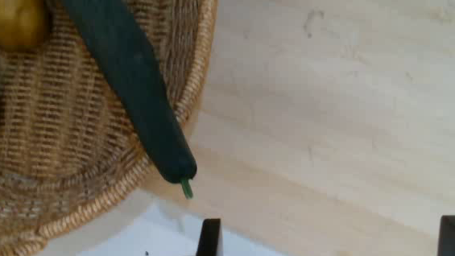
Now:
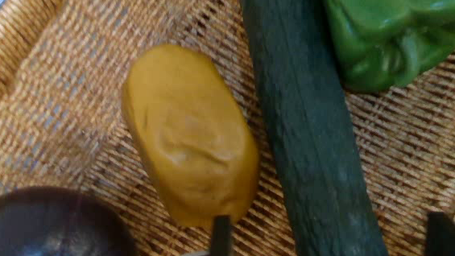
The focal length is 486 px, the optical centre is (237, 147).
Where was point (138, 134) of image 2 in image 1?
out of view
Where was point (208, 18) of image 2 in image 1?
out of view
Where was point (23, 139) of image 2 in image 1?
out of view
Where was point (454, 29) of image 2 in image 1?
out of view
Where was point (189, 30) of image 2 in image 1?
out of view
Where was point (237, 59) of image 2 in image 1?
out of view
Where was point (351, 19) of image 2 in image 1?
out of view
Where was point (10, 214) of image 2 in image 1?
out of view
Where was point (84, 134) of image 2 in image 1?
out of view
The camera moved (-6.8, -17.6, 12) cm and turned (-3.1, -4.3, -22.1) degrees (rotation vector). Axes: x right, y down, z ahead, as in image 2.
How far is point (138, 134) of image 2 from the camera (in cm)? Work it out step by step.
Same point in image 1: out of view, so can't triangulate
Depth ≈ 21.3 cm
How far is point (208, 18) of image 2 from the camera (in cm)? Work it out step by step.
Same point in image 1: out of view, so can't triangulate
Depth ≈ 27.9 cm
